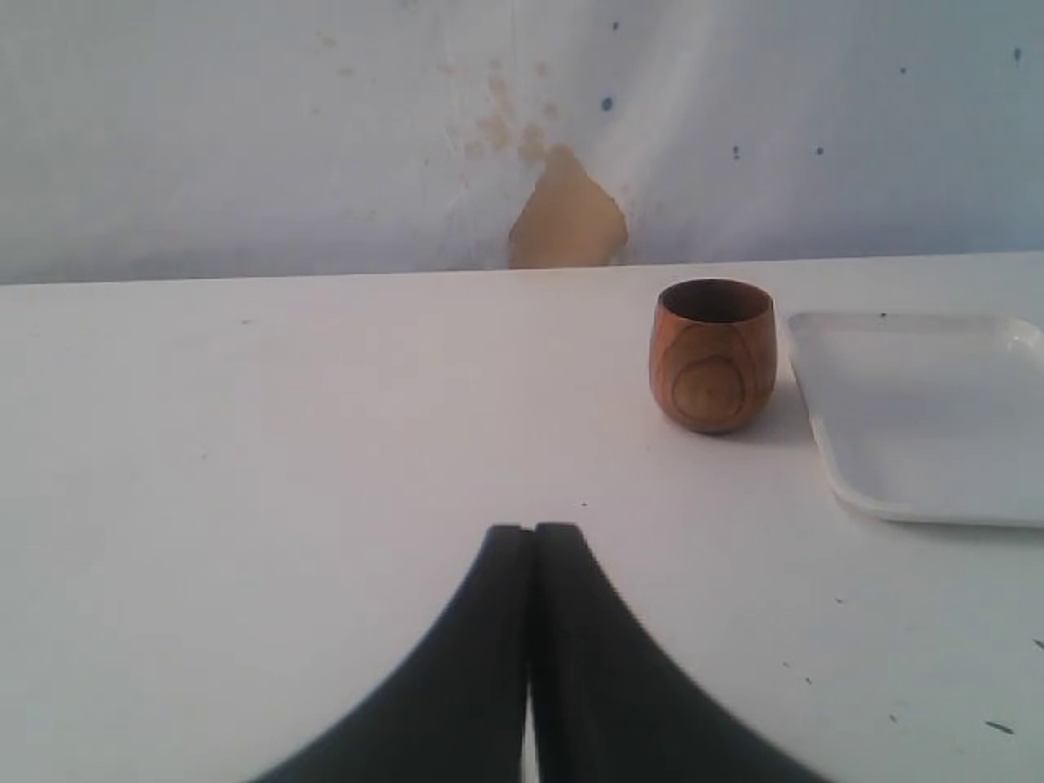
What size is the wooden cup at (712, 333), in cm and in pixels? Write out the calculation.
Actual span ≈ 9.9 cm
Opposite edges: (712, 279), (712, 433)
Span in the image = 433 - 279 = 154 px
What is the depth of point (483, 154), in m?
0.720
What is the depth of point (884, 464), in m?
0.443
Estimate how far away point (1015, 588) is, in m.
0.358
